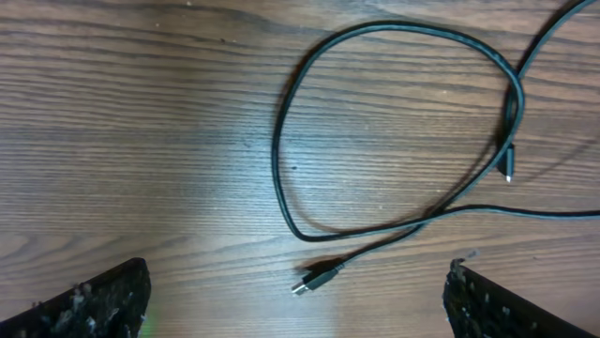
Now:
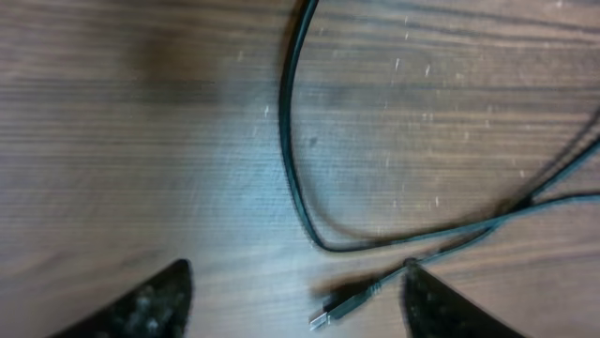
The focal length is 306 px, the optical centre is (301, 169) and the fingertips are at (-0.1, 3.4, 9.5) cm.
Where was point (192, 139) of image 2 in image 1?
[212, 166]
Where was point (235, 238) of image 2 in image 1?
[241, 230]
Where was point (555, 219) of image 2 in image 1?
[466, 220]
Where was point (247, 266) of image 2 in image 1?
[248, 249]
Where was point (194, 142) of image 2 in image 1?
[213, 168]
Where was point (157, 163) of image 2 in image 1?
[188, 180]
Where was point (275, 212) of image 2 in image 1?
[268, 213]
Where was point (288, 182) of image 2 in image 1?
[276, 194]
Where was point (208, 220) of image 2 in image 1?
[222, 217]
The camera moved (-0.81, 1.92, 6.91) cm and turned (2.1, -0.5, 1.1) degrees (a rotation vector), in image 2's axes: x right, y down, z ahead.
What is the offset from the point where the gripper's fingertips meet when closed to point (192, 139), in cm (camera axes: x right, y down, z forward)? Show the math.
Match in image 1: (212, 166)
Lens distortion: small
Without the rotation = (212, 166) rotated by (-2.1, 0.5, -1.1) degrees = (215, 179)
Parallax in y = 179 - 139 = 40 px
Pixels from centre = 179 - 169 = 10 px
Depth = (focal length · move down - pixels from centre · move ahead) / parallax = (306 · 1.92 - 10 · 6.91) / 40 = (587.52 - 69.1) / 40 = 518.42 / 40 = 13.0 cm
Right of the camera = (x - centre x) · depth / focal length = (192 - 301) · 13.0 / 306 = -4.6 cm
Down from the camera = (y - centre y) · depth / focal length = (139 - 169) · 13.0 / 306 = -1.3 cm
Offset = (right, down, depth) - fingertips = (-4.6, -1.3, 13.0) - (-0.1, 3.4, 9.5) = (-4.5, -4.7, 3.5) cm
Between the fingers? no
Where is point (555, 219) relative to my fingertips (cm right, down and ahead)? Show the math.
Match in image 1: (466, 220)
Lens distortion: small
Without the rotation = (466, 220) rotated by (-2.1, 0.5, -1.1) degrees = (472, 229)
Parallax in x = 472 - 555 = -83 px
Pixels from centre = 472 - 301 = 171 px
Depth = (focal length · move right - pixels from centre · move ahead) / parallax = (306 · (-0.81) - 171 · 6.91) / (-83) = (-247.86 - 1181.61) / (-83) = -1429.47 / (-83) = 17.2 cm
Right of the camera ≈ 14.5 cm
Down from the camera ≈ 2.8 cm
Offset = (right, down, depth) - fingertips = (14.5, 2.8, 17.2) - (-0.1, 3.4, 9.5) = (14.6, -0.6, 7.7) cm
Between the fingers? no
